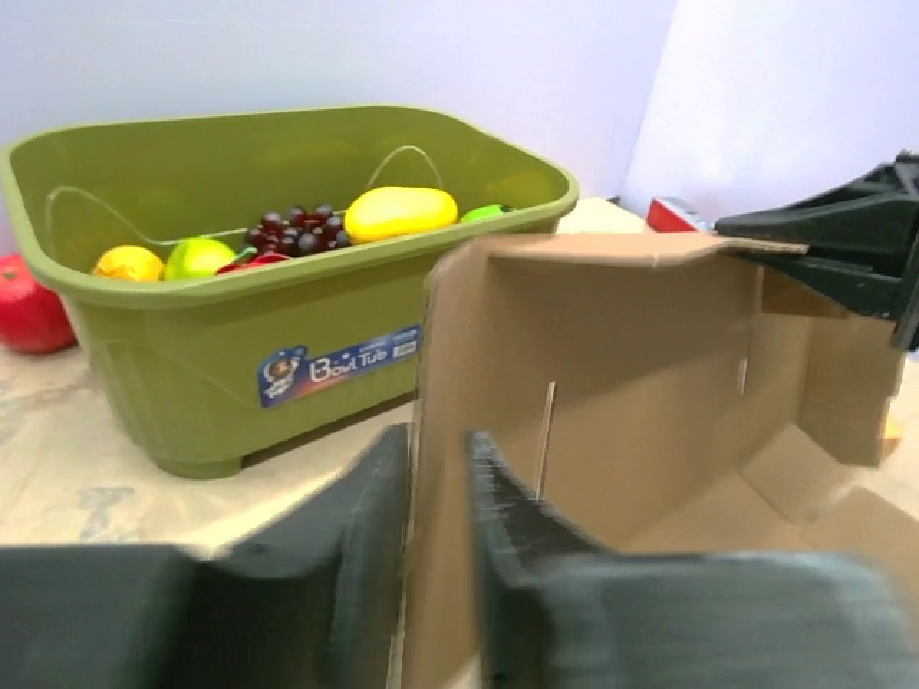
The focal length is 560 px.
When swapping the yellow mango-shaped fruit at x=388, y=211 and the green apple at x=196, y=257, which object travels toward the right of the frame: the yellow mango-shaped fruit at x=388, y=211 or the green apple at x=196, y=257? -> the green apple
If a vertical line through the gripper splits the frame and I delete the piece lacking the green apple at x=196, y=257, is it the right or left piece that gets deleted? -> right
